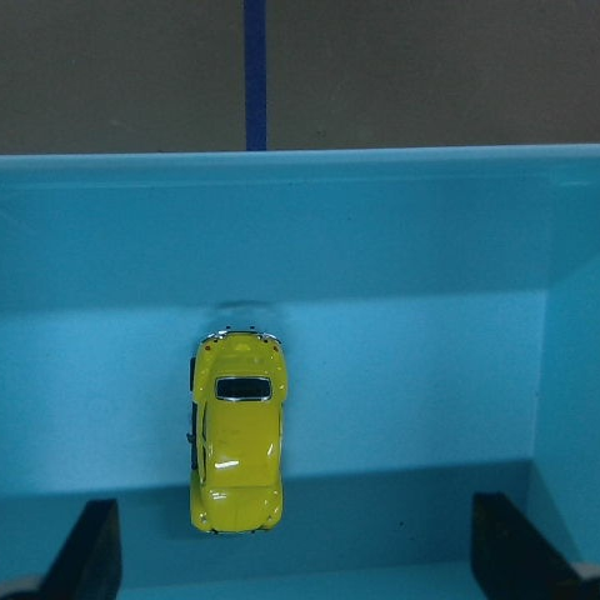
[INFO] est. length of the yellow beetle car at (239, 375): 101 millimeters
[INFO] the yellow beetle car at (239, 375) - width: 42 millimeters
[INFO] sensor-to-yellow beetle car at (239, 375) distance: 265 millimeters
